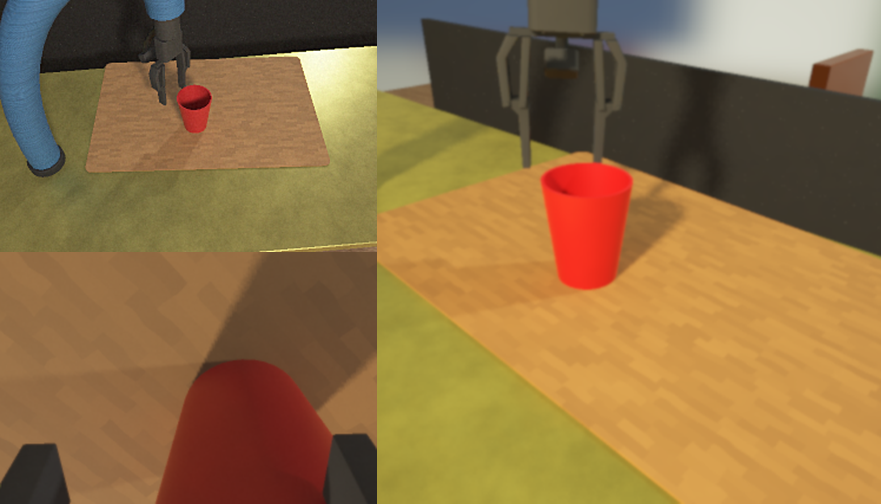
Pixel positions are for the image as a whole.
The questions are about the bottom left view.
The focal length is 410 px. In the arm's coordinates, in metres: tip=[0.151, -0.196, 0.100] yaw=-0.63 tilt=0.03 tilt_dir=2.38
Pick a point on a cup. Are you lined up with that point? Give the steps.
Cup: pixel (237, 483)
Spot straight below the gripper: (196, 317)
Gap right in the image ≈ 0.011 m
Gap up in the image ≈ -0.012 m
Image right, in the arm's axes = (cos(yaw), sin(yaw)) = (cos(-0.63), sin(-0.63)) = (0.808, -0.589)
Image up, in the arm's axes = (-sin(yaw), cos(yaw)) = (0.589, 0.808)
Move = gap right × image right + gap up × image up = 0.011 × (0.808, -0.589) + (-0.012) × (0.589, 0.808) = (0.002, -0.016) m
Goal = tip + move = (0.151, -0.196) + (0.002, -0.016) = (0.153, -0.212) m
Length of the move = √(0.002² + (-0.016)²) = 0.016 m
Lined up (within 0.02 m)? 0.016 < 0.02, so yes
